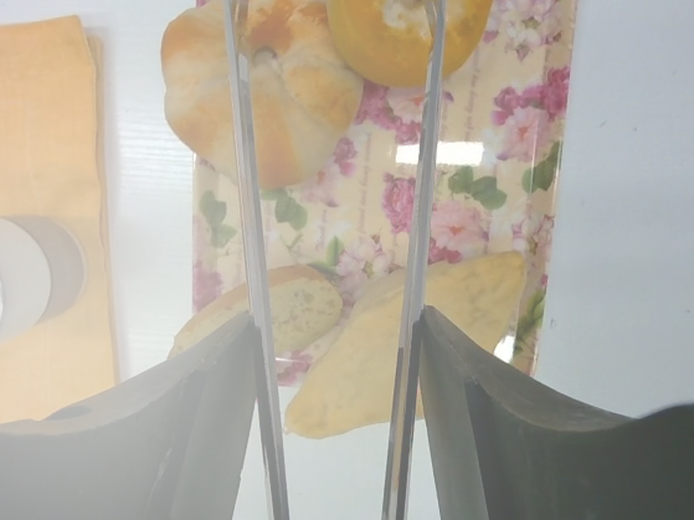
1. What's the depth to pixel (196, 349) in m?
0.110 m
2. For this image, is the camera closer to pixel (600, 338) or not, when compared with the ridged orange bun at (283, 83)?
Nope
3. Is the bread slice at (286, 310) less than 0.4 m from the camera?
Yep
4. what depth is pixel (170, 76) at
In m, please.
0.252 m
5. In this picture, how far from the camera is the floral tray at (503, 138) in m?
0.288 m
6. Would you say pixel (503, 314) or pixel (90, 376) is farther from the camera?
Pixel (90, 376)
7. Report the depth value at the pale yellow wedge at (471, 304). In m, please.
0.256 m
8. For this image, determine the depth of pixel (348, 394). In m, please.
0.267 m
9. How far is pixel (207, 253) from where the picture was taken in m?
0.306 m
